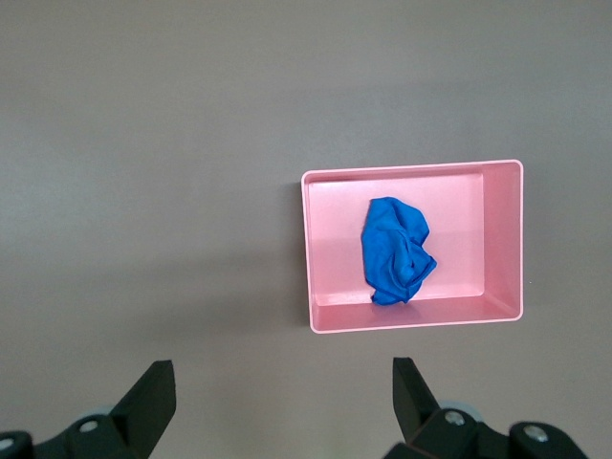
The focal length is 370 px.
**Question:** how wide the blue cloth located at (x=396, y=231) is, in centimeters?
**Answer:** ~9.5 cm

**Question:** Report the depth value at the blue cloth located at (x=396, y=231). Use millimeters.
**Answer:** ~590 mm

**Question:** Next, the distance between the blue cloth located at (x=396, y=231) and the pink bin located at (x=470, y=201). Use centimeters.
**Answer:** ~14.8 cm

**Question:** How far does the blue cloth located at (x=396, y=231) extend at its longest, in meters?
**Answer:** ~0.172 m

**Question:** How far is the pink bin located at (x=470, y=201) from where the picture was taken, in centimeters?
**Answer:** ~62.3 cm

